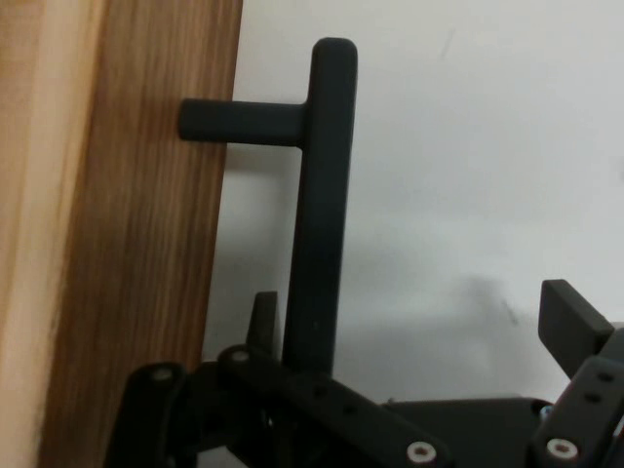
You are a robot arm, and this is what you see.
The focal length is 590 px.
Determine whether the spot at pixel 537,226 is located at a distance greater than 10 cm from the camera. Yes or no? yes
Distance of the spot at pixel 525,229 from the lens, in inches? I'd estimate 8.9 in.
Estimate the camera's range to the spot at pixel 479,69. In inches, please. Roughly 9.2 in.
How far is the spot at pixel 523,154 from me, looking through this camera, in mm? I'd estimate 229 mm.
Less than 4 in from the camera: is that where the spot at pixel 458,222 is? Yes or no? no
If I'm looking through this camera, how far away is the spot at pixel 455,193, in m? Roughly 0.229 m from the viewpoint.
